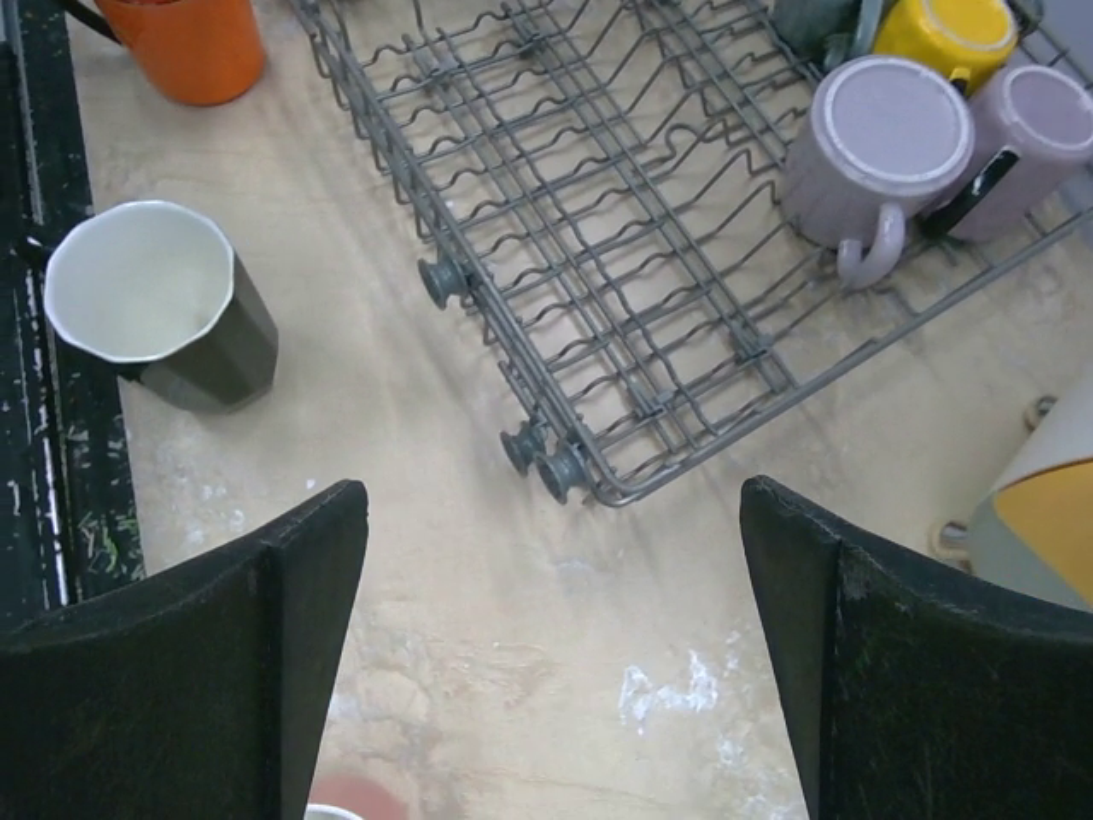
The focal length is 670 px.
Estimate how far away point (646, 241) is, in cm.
47.2
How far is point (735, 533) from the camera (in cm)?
41.9
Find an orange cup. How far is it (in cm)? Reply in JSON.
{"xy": [195, 50], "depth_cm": 42.1}
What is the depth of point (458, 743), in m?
0.365
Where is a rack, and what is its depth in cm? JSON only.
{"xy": [583, 152], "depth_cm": 48.9}
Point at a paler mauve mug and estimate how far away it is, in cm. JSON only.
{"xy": [885, 137], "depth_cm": 40.9}
